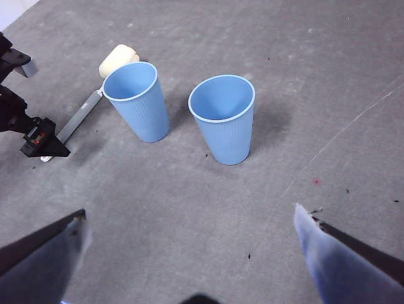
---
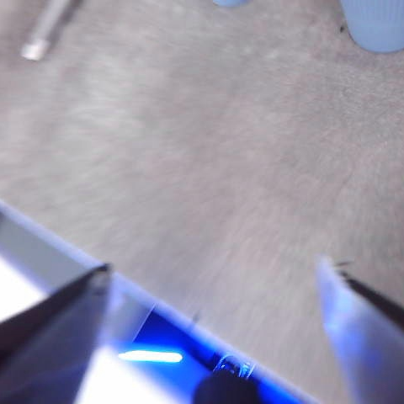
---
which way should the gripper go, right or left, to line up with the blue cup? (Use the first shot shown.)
left
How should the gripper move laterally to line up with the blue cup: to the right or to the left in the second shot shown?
right
